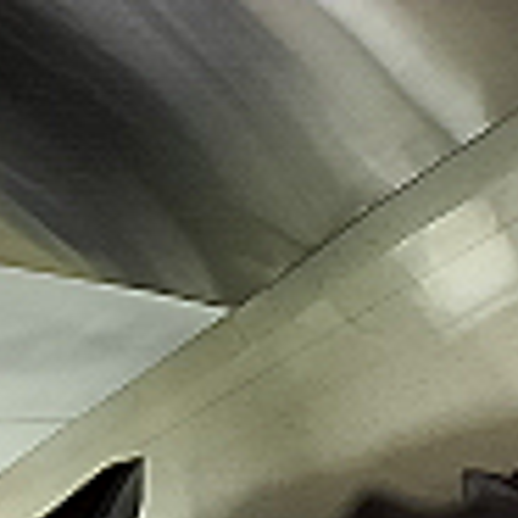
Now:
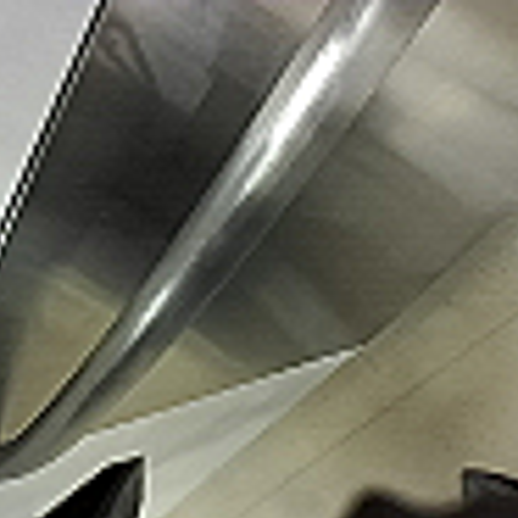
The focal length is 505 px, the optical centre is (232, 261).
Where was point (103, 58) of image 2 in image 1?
out of view
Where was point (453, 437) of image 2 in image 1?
[296, 416]
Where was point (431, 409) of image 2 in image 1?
[283, 387]
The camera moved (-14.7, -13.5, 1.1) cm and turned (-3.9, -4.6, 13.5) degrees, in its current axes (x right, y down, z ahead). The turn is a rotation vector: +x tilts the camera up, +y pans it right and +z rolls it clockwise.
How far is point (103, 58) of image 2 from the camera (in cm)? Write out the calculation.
Match in image 1: out of view, so can't triangulate
Depth ≈ 16.6 cm
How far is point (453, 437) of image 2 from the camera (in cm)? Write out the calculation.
Match in image 1: (296, 416)
Lens distortion: small
Without the rotation = (296, 416) rotated by (3.9, 4.6, -13.5) degrees = (366, 358)
Shift in x = 366 − 453 = -87 px
Pixels from centre = 366 − 232 = 134 px
Depth = (focal length × move right − pixels from centre × move ahead) / shift = (505 × (-14.7) − 134 × 1.1) / (-87) = (-7423.5 − 147.4) / (-87) = -7570.9 / (-87) = 87.0 cm
